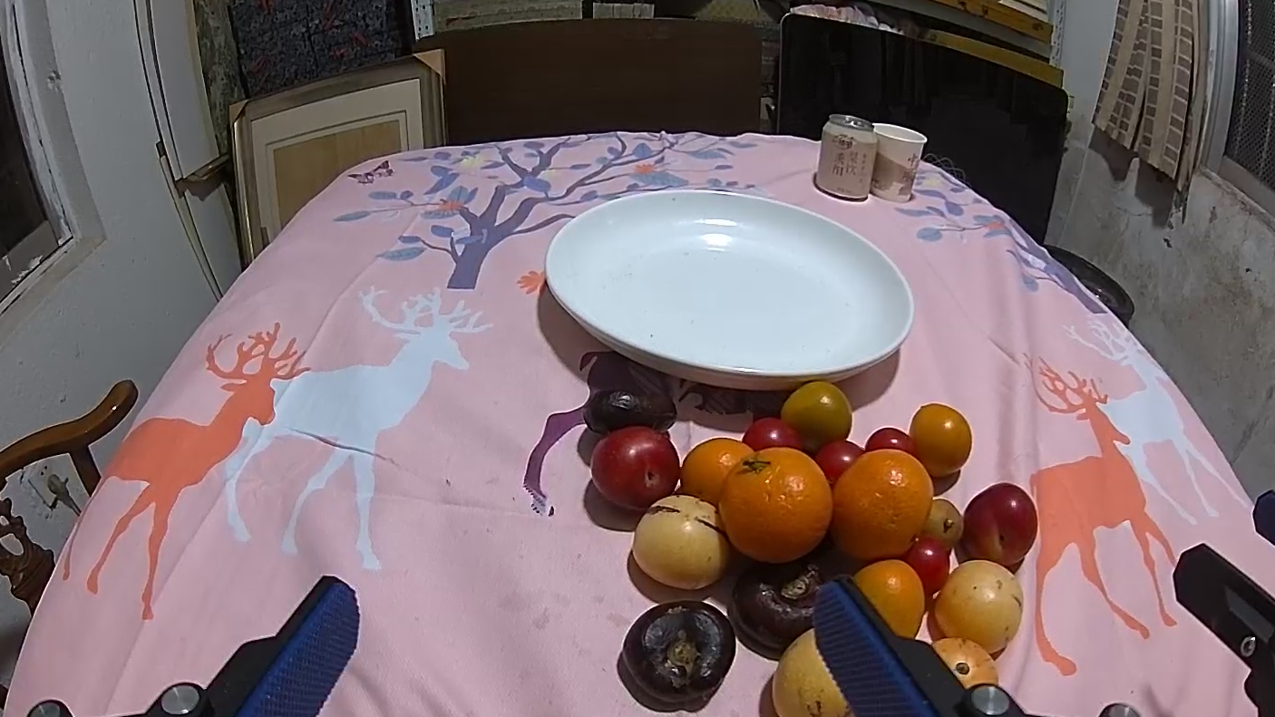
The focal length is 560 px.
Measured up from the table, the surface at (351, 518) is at 0.0 inches.
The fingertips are 3.5 inches off the table.
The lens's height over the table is 8.1 inches.
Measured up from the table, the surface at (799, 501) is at 1.9 inches.
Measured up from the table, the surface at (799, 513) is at 1.8 inches.
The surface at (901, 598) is 1.1 inches above the table.
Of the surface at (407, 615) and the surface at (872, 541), the surface at (407, 615) is lower.
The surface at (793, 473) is 2.0 inches above the table.
